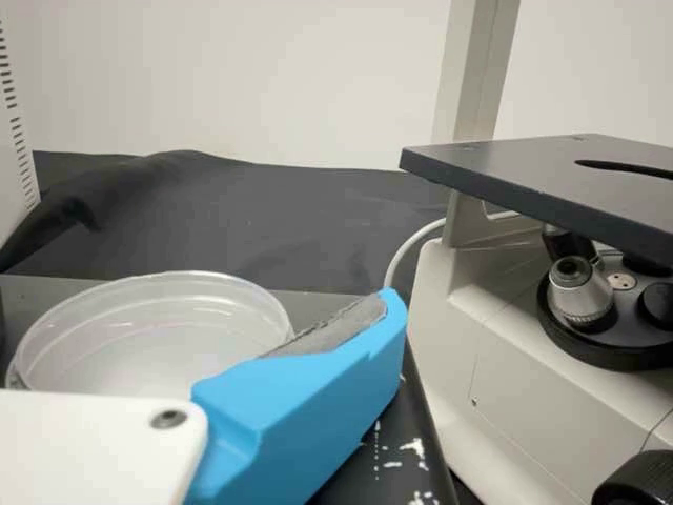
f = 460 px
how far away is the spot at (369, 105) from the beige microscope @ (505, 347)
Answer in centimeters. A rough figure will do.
67 centimetres

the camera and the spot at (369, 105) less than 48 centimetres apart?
nope

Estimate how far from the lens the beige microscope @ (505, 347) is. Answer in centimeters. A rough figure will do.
25 centimetres

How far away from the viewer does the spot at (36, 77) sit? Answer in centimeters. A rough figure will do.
89 centimetres

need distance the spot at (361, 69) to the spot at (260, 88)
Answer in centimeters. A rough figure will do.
19 centimetres

